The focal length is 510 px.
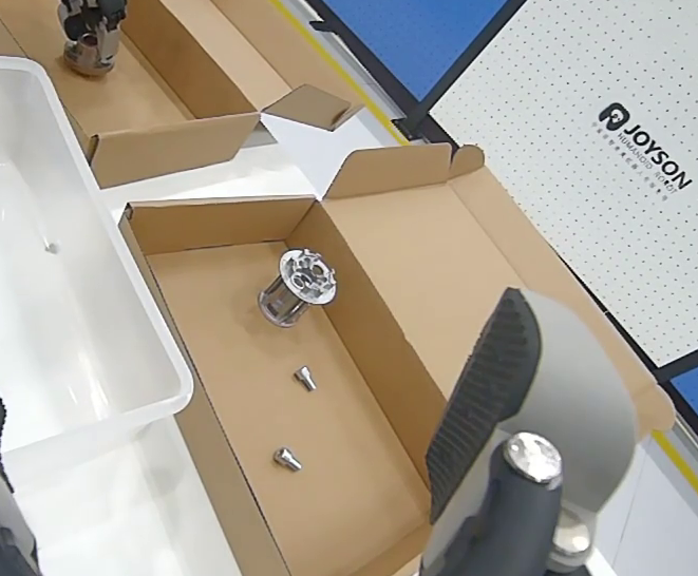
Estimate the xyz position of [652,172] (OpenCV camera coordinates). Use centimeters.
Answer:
(102.7, -39.1, 189.8)

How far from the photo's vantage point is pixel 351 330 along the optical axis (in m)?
0.50

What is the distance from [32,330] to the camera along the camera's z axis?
1.061 ft

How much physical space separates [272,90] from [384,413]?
1.480ft

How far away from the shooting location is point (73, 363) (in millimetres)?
330

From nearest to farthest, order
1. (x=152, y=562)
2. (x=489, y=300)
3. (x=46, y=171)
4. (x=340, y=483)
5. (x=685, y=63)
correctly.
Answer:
(x=152, y=562), (x=46, y=171), (x=340, y=483), (x=489, y=300), (x=685, y=63)

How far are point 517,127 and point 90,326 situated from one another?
2030 mm

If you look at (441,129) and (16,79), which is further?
(441,129)

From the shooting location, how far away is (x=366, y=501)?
1.384 ft

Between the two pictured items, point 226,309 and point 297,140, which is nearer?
point 226,309

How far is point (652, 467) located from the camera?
193.3 cm

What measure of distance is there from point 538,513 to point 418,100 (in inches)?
92.39

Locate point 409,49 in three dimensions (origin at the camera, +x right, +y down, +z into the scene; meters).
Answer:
(0.254, -1.023, 2.217)

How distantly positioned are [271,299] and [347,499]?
17.6cm

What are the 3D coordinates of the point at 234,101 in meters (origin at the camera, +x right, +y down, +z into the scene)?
(-0.132, -0.210, 0.560)

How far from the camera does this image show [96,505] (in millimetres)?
295

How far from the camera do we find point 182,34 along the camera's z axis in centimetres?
56.8

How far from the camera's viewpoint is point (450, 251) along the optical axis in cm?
54.5

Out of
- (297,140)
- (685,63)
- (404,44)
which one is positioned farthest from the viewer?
(404,44)

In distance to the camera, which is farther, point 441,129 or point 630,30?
point 441,129

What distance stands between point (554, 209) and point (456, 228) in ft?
5.55

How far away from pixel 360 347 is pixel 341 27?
2.24 m

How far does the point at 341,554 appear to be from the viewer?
384 millimetres
